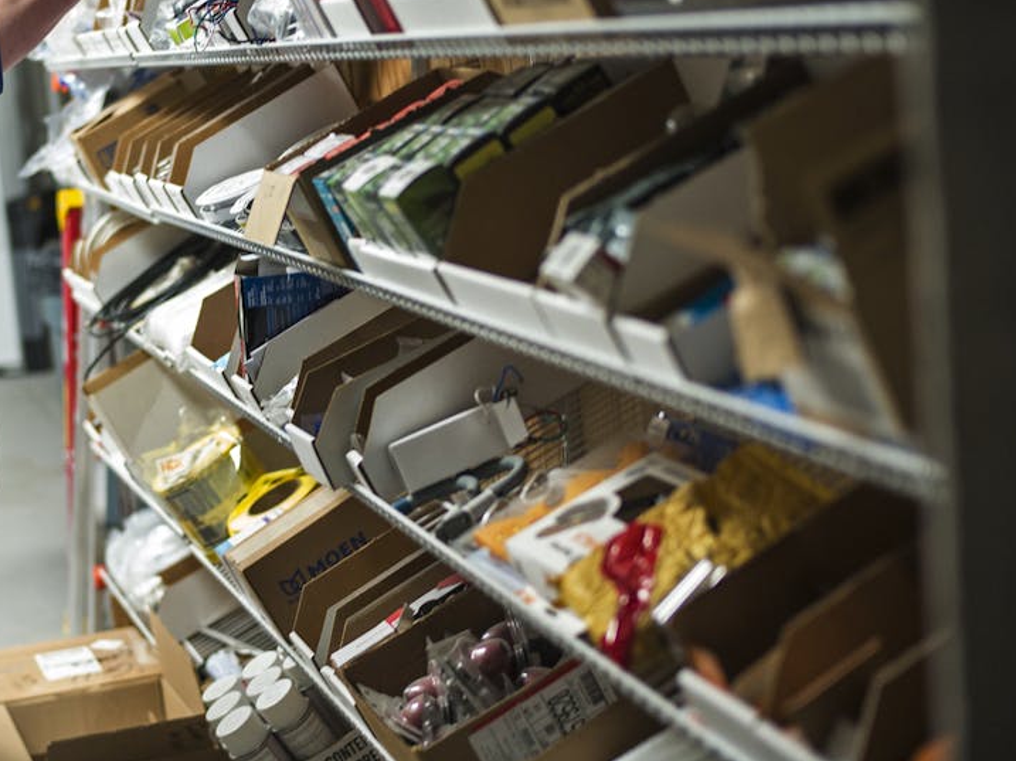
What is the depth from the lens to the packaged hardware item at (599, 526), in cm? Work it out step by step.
Edge pixels: (521, 575), (664, 457)
Real span parallel to the image plane ~ 21.7 cm
Span in the image = sqrt((664 - 521)**2 + (575 - 457)**2) = 185 px
Focal length ~ 1660 px
Depth = focal length * real span / span in the image = 1660 * 21.7 / 185 = 194.7 cm
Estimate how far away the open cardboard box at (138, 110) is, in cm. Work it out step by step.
Edge pixels: (88, 175), (208, 69)
Real span parallel to the image plane ~ 37.4 cm
Span in the image = sqrt((208 - 88)**2 + (175 - 69)**2) = 160 px
Depth = focal length * real span / span in the image = 1660 * 37.4 / 160 = 388.0 cm
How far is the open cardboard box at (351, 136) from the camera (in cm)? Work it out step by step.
Edge pixels: (451, 69), (313, 259)
Real span parallel to the image plane ~ 33.9 cm
Span in the image = sqrt((451 - 313)**2 + (259 - 69)**2) = 235 px
Depth = focal length * real span / span in the image = 1660 * 33.9 / 235 = 239.5 cm
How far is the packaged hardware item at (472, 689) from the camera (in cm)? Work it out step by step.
Edge pixels: (393, 727), (540, 637)
Real span parallel to the image plane ~ 23.7 cm
Span in the image = sqrt((540 - 393)**2 + (727 - 637)**2) = 172 px
Depth = focal length * real span / span in the image = 1660 * 23.7 / 172 = 228.7 cm
